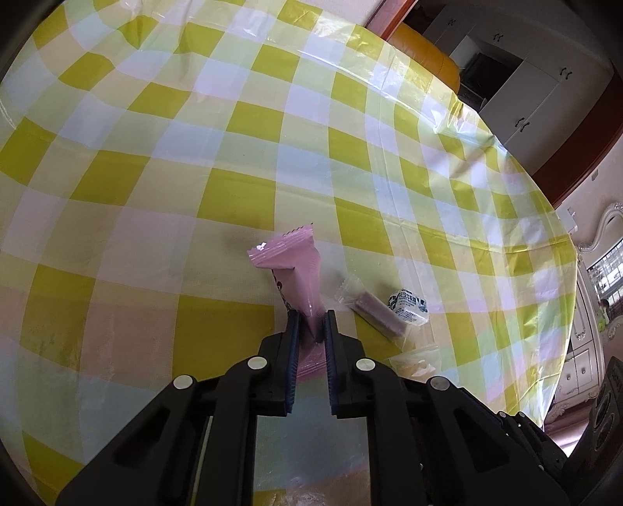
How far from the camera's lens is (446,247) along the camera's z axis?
26.9 cm

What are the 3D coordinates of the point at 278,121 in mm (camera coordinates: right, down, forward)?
(-38, -152, 231)

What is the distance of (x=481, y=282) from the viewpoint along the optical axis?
27.3 centimetres

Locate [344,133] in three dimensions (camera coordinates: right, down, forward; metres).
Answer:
(0.040, -0.157, 0.268)

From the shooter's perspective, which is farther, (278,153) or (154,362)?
(278,153)

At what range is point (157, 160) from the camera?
0.500 feet

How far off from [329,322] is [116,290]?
120 millimetres

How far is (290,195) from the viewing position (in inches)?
7.71

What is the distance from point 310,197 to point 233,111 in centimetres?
13.2

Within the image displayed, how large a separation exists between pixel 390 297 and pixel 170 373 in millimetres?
160

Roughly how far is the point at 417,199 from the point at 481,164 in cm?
22.5

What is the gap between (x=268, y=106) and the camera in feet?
0.758

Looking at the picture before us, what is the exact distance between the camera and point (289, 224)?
180mm

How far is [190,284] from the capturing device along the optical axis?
0.413 ft

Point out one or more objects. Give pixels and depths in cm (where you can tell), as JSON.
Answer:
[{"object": "pink snack packet", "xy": [300, 273], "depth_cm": 11.2}, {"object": "ornate cream dresser", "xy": [584, 366]}, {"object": "checkered desk", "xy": [156, 175], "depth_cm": 14.7}, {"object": "orange leather chair", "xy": [425, 47]}]

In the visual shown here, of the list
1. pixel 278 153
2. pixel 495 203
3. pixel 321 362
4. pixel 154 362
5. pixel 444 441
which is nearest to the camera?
pixel 444 441

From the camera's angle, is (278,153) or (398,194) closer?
(278,153)

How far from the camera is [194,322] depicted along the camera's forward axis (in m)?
0.116
